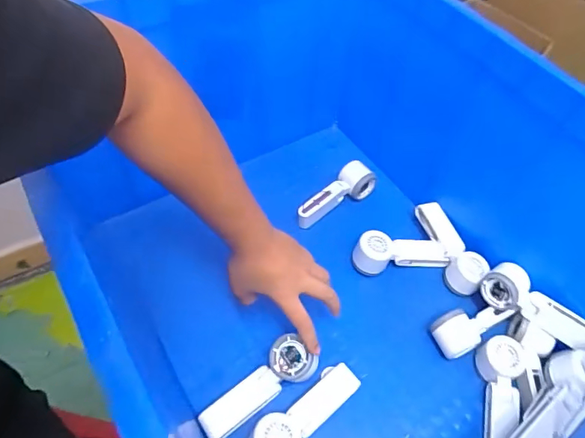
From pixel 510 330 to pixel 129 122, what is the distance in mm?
620

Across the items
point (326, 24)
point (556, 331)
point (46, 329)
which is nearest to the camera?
point (556, 331)

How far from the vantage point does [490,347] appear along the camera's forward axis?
0.603 metres

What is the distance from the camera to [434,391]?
0.620 metres

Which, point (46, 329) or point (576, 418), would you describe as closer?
point (576, 418)

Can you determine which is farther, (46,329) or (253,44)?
(46,329)

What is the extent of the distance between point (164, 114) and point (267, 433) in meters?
0.382

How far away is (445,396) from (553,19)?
1.576 meters

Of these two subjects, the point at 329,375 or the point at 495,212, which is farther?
the point at 495,212

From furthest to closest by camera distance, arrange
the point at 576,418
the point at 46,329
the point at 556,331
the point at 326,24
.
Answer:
the point at 46,329, the point at 326,24, the point at 556,331, the point at 576,418

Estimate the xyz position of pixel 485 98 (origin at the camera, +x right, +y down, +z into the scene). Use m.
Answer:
(0.289, -0.181, 0.623)

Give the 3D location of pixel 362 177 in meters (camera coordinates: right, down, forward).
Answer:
(0.126, -0.075, 0.770)

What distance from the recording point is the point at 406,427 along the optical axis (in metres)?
0.593

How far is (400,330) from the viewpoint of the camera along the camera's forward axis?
674mm

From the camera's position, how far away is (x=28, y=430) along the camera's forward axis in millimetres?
425

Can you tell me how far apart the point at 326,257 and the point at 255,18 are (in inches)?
15.76

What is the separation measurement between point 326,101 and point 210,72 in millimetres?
252

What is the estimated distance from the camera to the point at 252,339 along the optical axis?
65.8 cm

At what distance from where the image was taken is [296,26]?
0.695 meters

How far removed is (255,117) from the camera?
2.869ft

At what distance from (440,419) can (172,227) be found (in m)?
0.497

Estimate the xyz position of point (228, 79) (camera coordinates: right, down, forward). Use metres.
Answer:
(-0.109, -0.238, 0.749)

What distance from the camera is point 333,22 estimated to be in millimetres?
695
